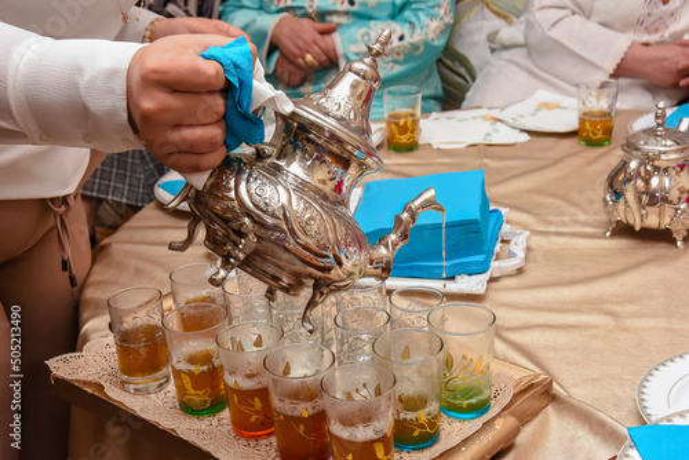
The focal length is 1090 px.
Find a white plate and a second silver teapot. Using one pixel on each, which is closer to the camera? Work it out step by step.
White plate: pixel (473, 278), depth ≈ 117.2 cm
Second silver teapot: pixel (303, 196), depth ≈ 86.5 cm
Comparison: 86.5 < 117.2
Closer: second silver teapot
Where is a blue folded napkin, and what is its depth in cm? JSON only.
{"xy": [429, 223], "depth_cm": 119.4}
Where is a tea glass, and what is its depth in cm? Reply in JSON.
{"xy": [414, 384], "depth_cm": 90.0}
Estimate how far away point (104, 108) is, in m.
0.88
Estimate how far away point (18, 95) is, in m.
0.90
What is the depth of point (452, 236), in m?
1.19
